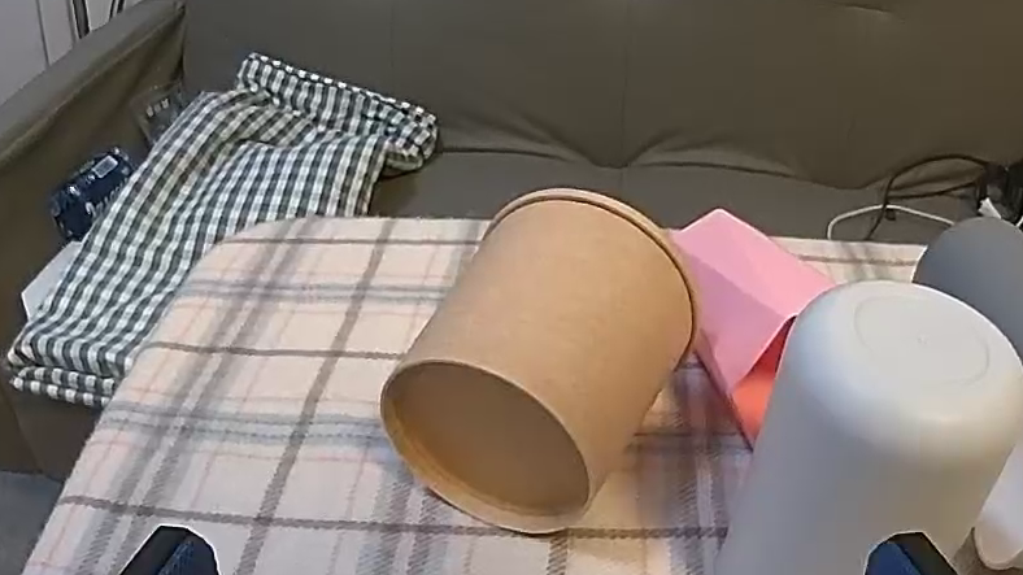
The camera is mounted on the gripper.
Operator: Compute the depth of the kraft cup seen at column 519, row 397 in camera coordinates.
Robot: That's 21.7cm.
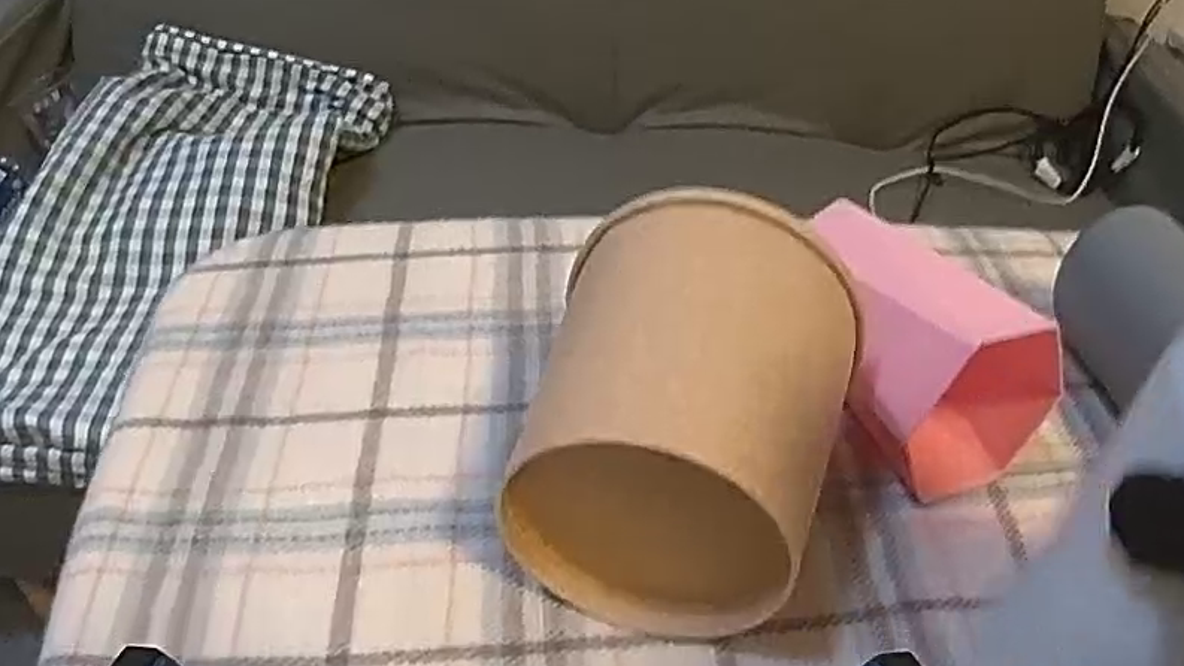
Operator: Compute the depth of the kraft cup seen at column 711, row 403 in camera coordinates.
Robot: That's 19.2cm.
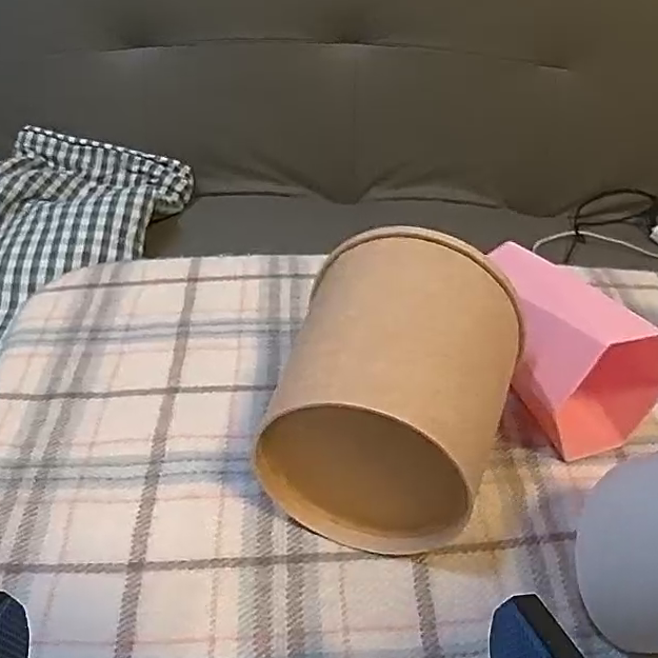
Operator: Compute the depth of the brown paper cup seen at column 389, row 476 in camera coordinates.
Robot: That's 20.9cm.
